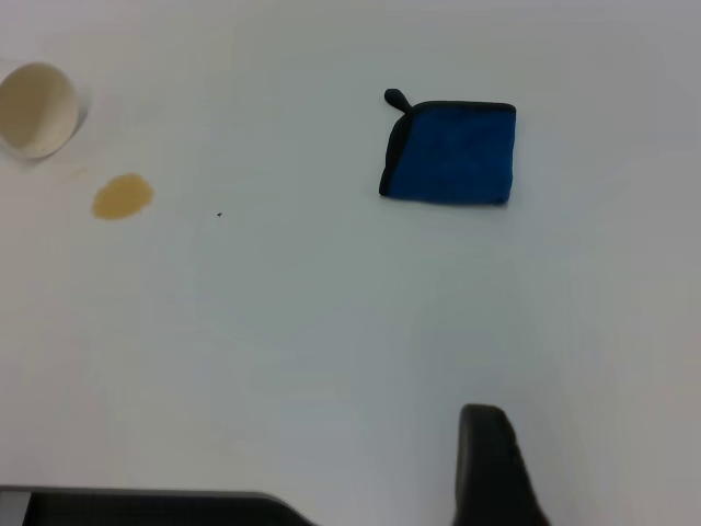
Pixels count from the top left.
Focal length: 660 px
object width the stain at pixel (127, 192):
0.05 m
